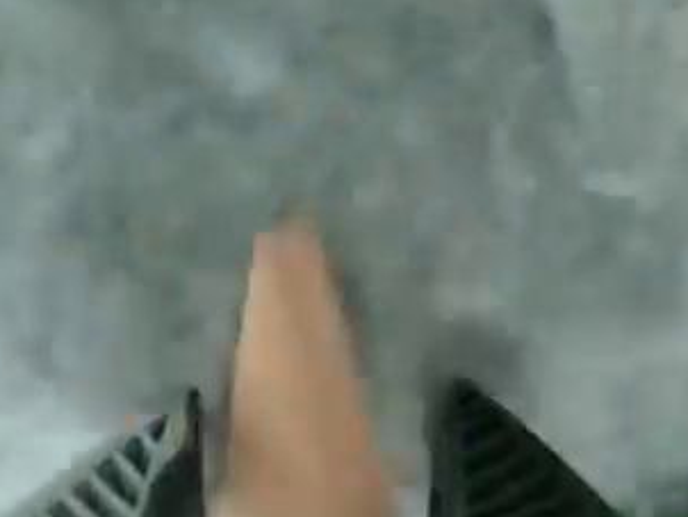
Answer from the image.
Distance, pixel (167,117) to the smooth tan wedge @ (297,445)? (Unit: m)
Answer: 0.039m
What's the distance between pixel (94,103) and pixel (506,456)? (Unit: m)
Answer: 0.057m
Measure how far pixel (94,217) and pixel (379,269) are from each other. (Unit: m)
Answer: 0.031m
